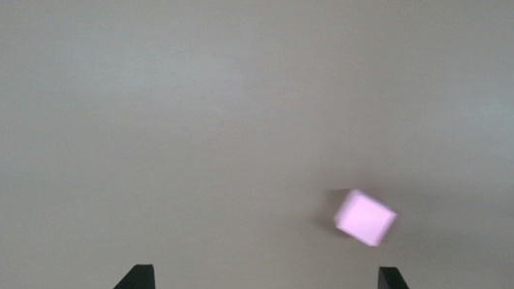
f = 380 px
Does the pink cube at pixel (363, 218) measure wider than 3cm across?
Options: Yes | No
Yes
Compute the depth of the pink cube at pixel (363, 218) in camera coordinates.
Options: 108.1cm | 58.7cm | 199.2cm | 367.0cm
58.7cm
